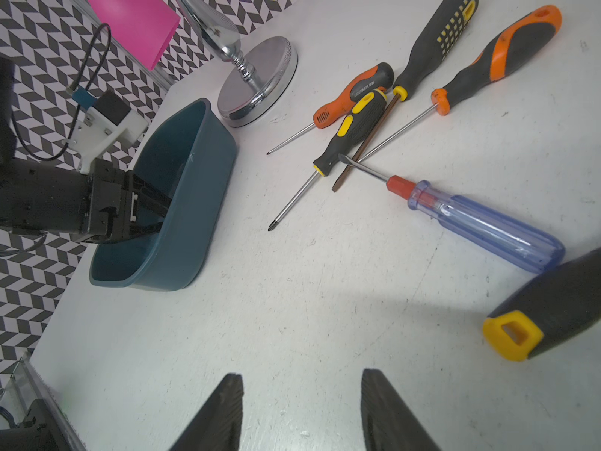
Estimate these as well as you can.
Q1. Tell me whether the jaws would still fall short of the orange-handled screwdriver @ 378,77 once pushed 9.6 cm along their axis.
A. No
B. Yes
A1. B.

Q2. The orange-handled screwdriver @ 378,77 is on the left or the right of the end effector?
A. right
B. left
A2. A.

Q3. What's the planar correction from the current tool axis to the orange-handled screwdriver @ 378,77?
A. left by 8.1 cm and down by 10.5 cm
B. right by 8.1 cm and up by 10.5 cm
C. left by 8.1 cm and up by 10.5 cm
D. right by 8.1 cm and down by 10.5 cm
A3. B.

